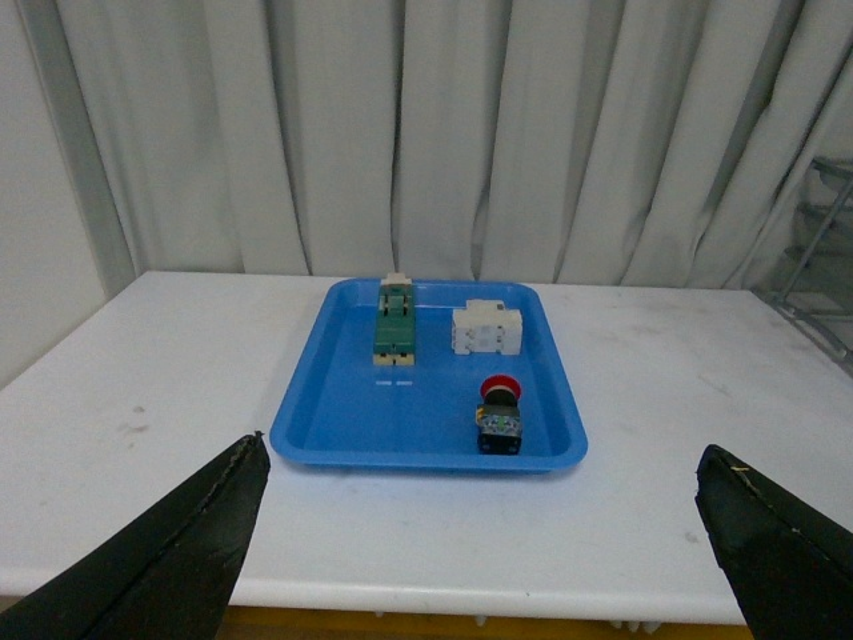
The gripper needs to line up with the button located at [499, 412]; what side-to-side move does that take?
(A) right: 5 cm (B) left: 5 cm
A
how far ahead along the gripper direction is the button located at [499, 412]
(A) 3 cm (B) 28 cm (C) 6 cm (D) 13 cm
B
